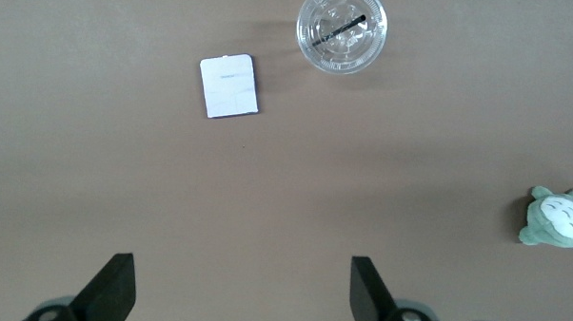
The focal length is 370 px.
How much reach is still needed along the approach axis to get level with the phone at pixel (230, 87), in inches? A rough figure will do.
15 inches
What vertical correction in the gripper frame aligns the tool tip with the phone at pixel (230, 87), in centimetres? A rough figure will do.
Up by 8 centimetres
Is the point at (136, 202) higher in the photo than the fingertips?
Yes
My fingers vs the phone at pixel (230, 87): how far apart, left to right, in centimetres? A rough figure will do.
Left by 4 centimetres
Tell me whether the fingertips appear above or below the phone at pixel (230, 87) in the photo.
Below
